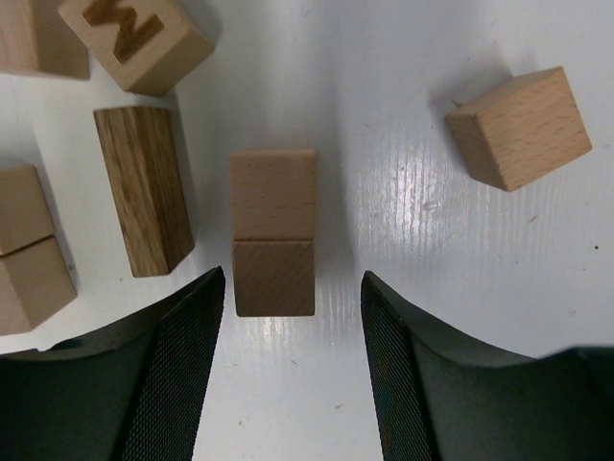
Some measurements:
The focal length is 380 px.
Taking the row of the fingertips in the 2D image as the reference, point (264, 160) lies above it.
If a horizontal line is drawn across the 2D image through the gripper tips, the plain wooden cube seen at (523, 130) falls above it.
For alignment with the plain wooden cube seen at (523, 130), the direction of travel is right.
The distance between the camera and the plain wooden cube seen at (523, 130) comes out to 0.120 meters.
